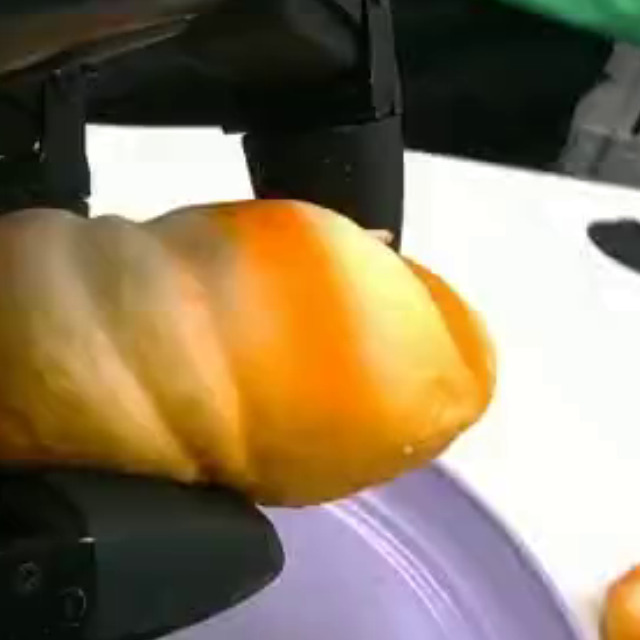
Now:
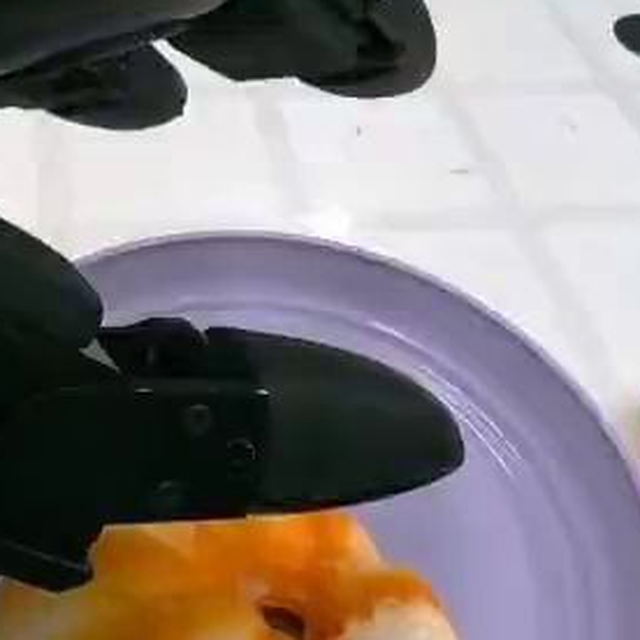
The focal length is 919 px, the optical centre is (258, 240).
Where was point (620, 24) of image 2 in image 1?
[592, 227]
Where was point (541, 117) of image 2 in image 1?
[511, 300]
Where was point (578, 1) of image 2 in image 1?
[553, 201]
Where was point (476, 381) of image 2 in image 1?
[427, 544]
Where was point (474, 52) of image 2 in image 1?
[451, 232]
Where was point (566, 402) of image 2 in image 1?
[520, 574]
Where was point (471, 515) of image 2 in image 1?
out of view
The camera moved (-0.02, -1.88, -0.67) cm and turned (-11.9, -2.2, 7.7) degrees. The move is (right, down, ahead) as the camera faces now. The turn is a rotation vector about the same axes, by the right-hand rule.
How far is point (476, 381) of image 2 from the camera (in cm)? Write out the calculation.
In image 1: (427, 544)
Lens distortion: small
Without the rotation = (427, 544) rotated by (11.9, 2.2, -7.7) degrees = (481, 319)
Parallax in y = 319 - 381 = -62 px
Pixels from centre = 319 - 240 = 79 px
Depth = (focal length * move down - pixels from centre * move ahead) / parallax = (919 * (-1.88) - 79 * (-0.67)) / (-62) = (-1727.72 - (-52.93)) / (-62) = -1674.79 / (-62) = 27.0 cm
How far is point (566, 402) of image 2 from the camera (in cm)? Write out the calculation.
In image 1: (520, 574)
Lens distortion: small
Without the rotation = (520, 574) rotated by (11.9, 2.2, -7.7) degrees = (574, 335)
Parallax in y = 335 - 402 = -67 px
Pixels from centre = 335 - 240 = 95 px
Depth = (focal length * move down - pixels from centre * move ahead) / parallax = (919 * (-1.88) - 95 * (-0.67)) / (-67) = (-1727.72 - (-63.65)) / (-67) = -1664.07 / (-67) = 24.8 cm
